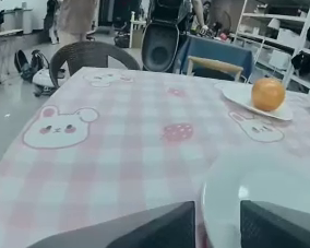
Input: How far back from the lens is the plate at [292, 183]? Use cm.
Output: In camera coordinates, the plate at [292, 183] has a depth of 11.9 cm.
Input: How far off is the point at [295, 26] from whoever took this picture? Use cm.
Output: The distance between the lens and the point at [295, 26] is 186.4 cm.
Input: Relative to the point at [182, 199], how far back does the point at [124, 81] sit? Use cm.
Output: Seen from the camera, the point at [124, 81] lies further off than the point at [182, 199] by about 19.5 cm.
